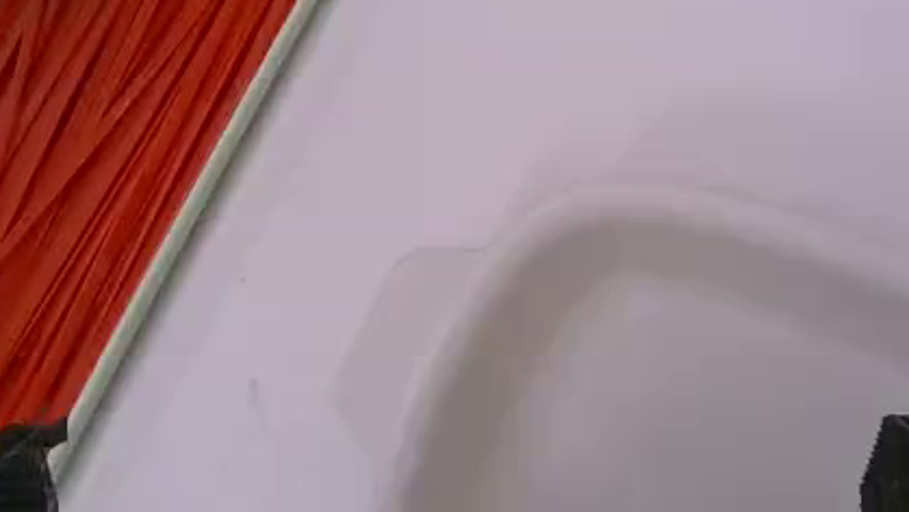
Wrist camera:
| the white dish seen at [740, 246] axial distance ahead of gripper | 5.0 inches |
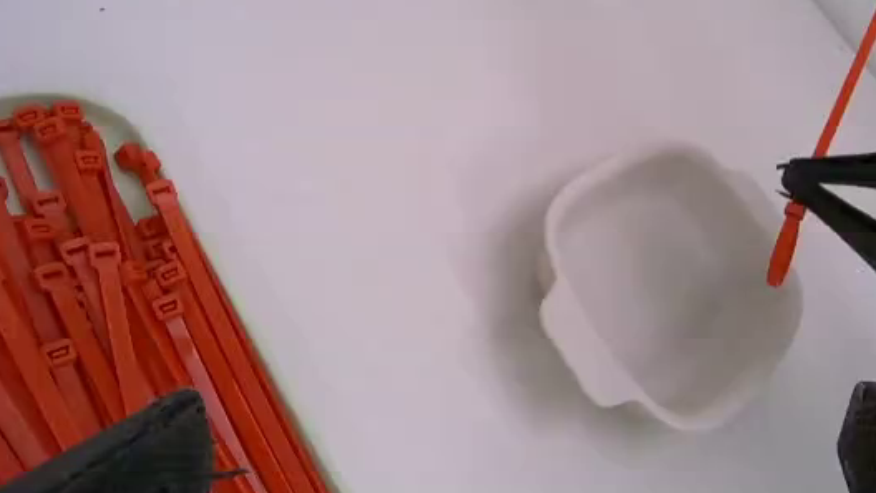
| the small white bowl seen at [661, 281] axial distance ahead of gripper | 10.6 inches |
